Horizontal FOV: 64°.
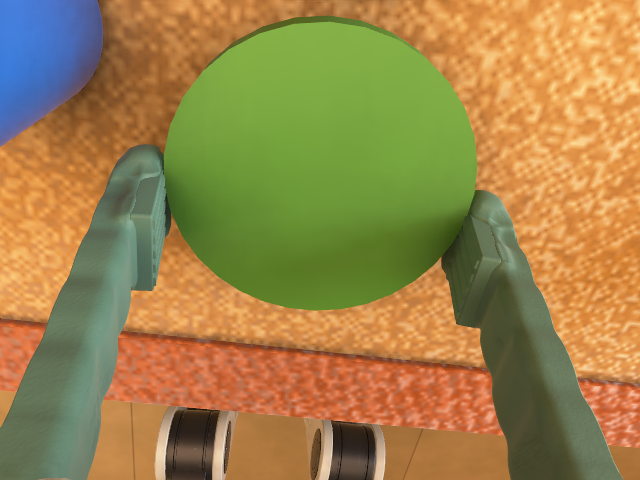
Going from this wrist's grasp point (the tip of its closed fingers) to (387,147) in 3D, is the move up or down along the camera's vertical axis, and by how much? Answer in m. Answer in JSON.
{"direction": "up", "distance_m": 0.019}

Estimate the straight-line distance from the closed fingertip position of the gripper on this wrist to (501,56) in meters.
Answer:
0.084

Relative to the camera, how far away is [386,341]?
24.3 centimetres

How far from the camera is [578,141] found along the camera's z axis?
0.194 metres

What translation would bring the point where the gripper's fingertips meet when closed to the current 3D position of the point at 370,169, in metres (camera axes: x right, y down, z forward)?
(0.018, -0.013, -0.018)

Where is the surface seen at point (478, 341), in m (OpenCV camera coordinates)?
(0.076, 0.048, 0.244)

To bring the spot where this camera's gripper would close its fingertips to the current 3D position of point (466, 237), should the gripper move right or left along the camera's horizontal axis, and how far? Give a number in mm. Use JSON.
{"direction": "right", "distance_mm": 48}

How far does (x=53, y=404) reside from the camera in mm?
83

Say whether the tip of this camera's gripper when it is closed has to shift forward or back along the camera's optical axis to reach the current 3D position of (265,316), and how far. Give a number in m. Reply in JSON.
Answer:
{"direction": "forward", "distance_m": 0.057}

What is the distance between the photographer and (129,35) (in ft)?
0.562

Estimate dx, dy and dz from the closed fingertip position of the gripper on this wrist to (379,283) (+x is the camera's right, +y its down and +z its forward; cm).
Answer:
(2.3, 2.5, 0.5)

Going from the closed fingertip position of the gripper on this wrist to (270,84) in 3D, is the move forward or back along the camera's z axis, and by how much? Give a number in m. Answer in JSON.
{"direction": "back", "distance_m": 0.032}

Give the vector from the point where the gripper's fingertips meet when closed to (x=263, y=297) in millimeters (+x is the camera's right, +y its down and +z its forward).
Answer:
(-18, 30, 7)

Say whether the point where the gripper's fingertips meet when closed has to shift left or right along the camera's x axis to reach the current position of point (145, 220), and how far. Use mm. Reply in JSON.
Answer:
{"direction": "left", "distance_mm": 44}

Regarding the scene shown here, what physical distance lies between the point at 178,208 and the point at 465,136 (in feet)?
0.302

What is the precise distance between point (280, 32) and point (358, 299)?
0.094 metres

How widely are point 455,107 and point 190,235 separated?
9.3 centimetres

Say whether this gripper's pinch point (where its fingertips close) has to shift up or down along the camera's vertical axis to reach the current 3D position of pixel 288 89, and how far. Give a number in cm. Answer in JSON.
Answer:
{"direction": "up", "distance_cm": 3.3}

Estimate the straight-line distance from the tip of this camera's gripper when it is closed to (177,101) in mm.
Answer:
63

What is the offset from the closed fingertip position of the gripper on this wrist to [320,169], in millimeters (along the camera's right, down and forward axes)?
(2, -12, -18)
